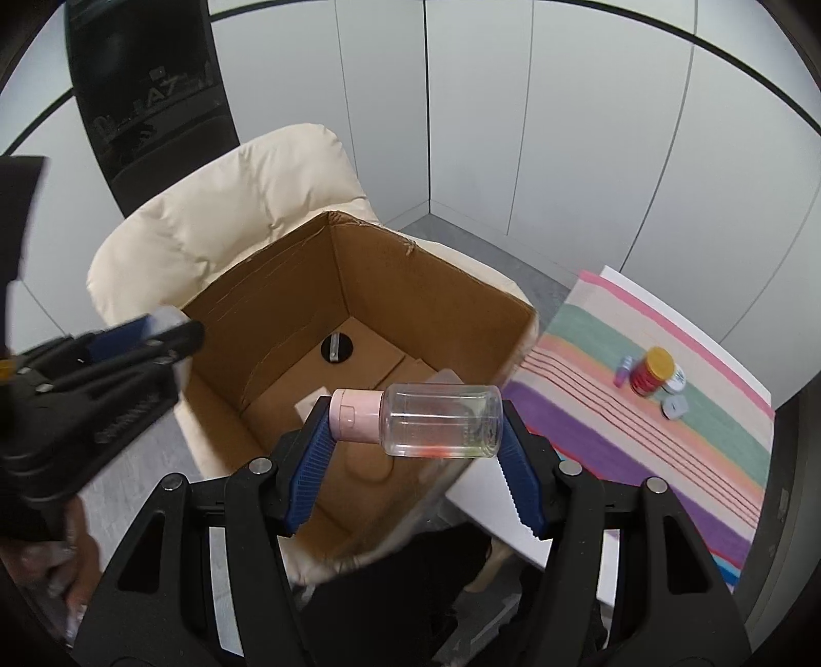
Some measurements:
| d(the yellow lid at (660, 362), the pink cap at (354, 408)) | 44.3 cm |
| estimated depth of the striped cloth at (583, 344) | 44.3 cm |
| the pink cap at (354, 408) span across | 1.8 cm |
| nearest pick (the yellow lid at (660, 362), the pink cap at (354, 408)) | The pink cap |
